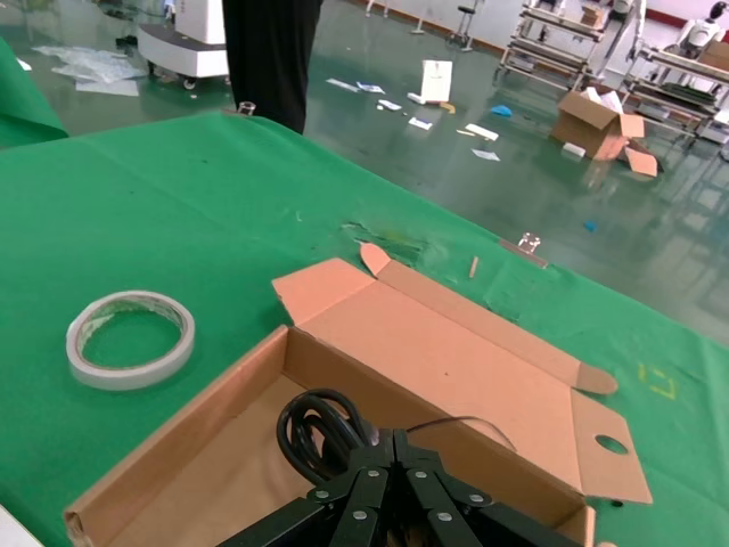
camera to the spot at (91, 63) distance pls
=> 2.67 m
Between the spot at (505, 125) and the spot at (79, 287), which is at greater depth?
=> the spot at (505, 125)
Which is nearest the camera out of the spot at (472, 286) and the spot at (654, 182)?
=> the spot at (472, 286)
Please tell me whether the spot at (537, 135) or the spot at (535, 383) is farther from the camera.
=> the spot at (537, 135)
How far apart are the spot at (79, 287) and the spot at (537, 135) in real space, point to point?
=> 4.27 m
